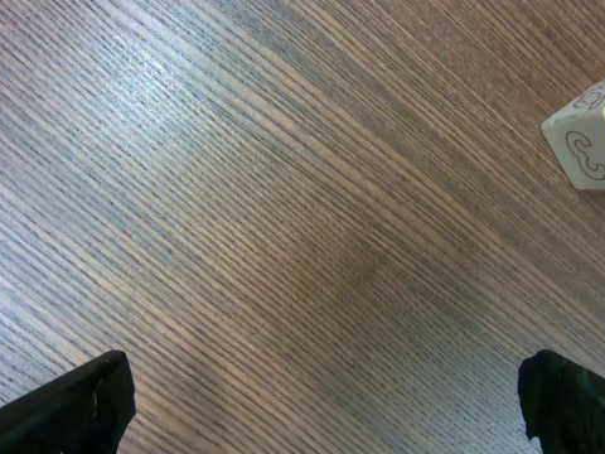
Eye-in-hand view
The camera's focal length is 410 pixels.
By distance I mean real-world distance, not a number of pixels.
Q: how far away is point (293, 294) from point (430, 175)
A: 6.7 centimeters.
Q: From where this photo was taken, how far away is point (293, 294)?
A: 14.8 centimeters.
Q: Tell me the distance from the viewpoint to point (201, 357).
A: 14.7 centimeters.
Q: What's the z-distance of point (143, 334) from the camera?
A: 14.5 centimeters.
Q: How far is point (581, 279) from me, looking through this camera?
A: 15.5 centimeters.
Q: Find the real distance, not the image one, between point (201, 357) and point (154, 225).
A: 4.9 centimeters.
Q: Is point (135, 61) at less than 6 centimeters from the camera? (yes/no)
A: No.
